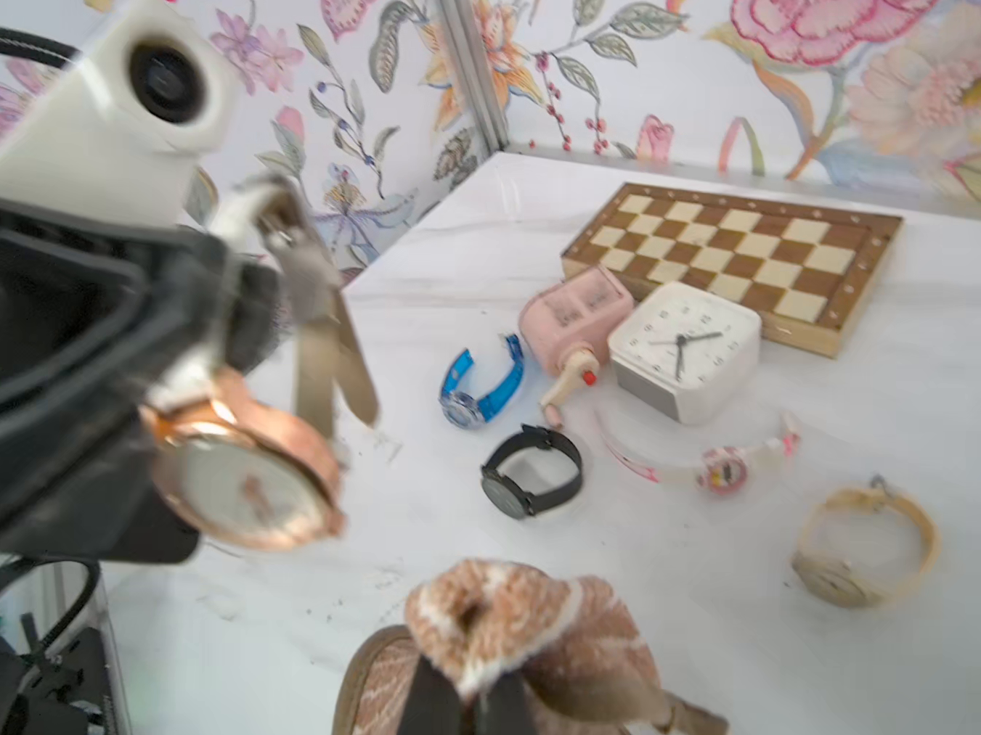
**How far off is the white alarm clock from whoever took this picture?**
About 0.365 m.

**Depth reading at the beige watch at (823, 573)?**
The camera is 0.269 m from the beige watch at (823, 573).

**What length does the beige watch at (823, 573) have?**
It measures roughly 0.076 m.

